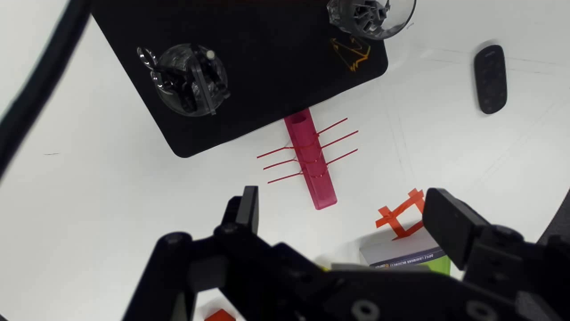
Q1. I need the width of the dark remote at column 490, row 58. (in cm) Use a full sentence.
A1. A gripper closing on the dark remote at column 490, row 58 needs an opening of about 5.3 centimeters.

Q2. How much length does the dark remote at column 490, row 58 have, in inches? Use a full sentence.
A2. The maximum extent of the dark remote at column 490, row 58 is roughly 4.7 inches.

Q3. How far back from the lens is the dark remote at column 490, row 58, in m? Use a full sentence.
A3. Along the camera's viewing axis, the dark remote at column 490, row 58 is 0.535 meters out.

